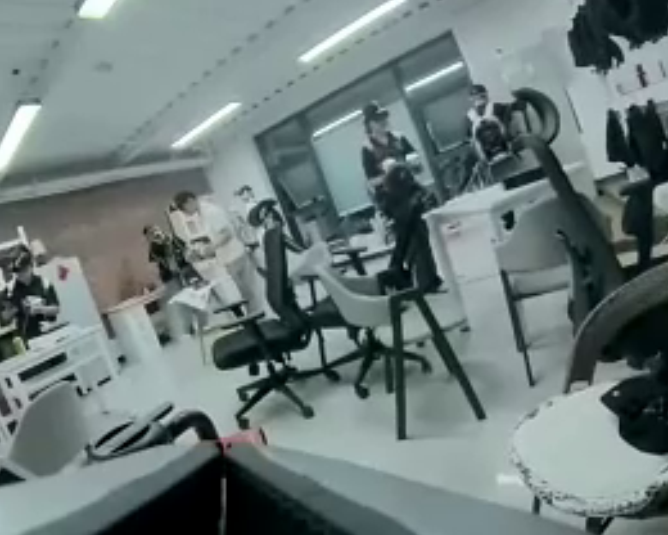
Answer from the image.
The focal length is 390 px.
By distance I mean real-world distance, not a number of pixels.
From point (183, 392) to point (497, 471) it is 242.0cm.
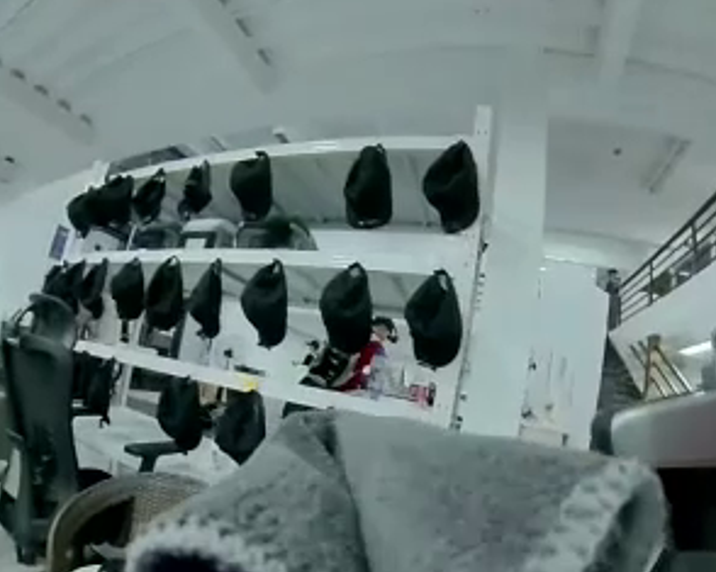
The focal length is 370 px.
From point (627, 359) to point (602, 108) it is 508.0cm.
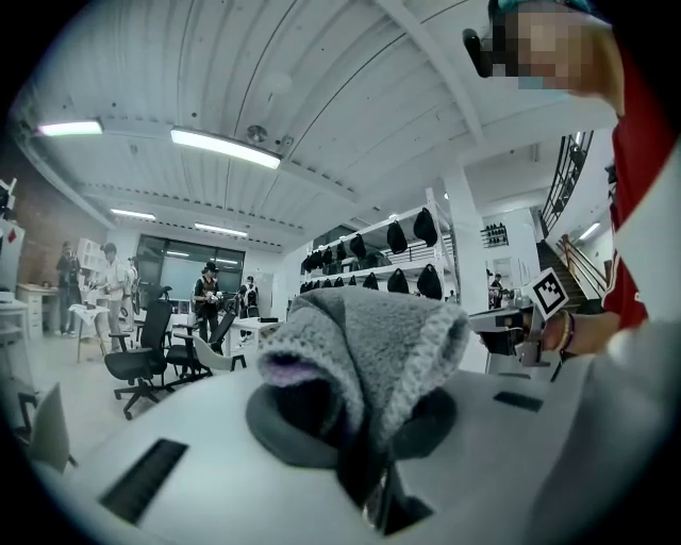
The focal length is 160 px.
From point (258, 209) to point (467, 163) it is 362.0cm.
